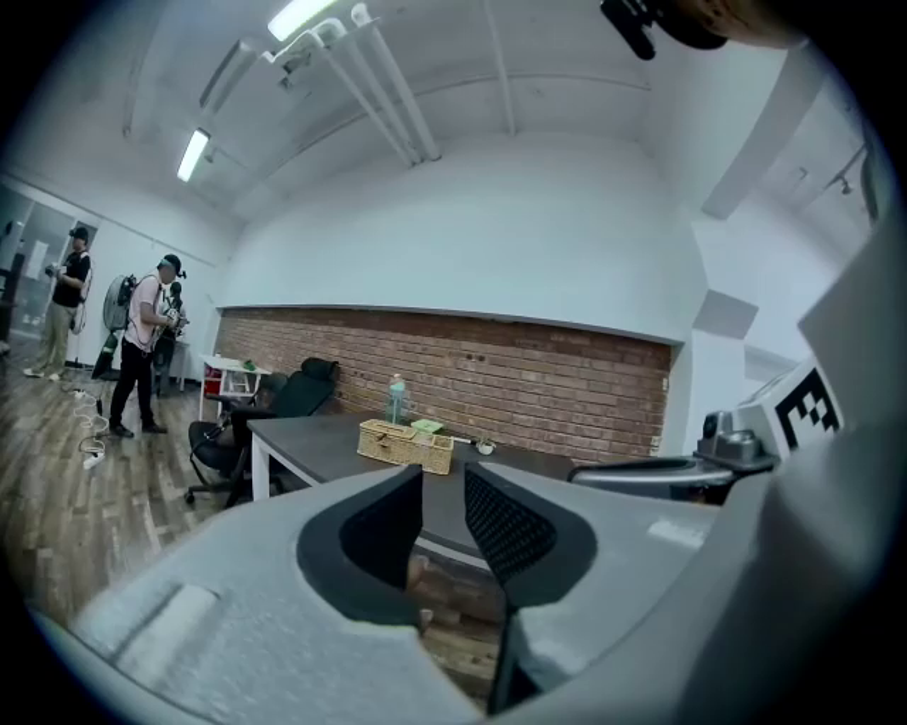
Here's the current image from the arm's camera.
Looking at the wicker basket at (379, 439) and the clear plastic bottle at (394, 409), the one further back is the clear plastic bottle.
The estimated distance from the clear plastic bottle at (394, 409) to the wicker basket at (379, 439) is four hundred fifty-nine millimetres.
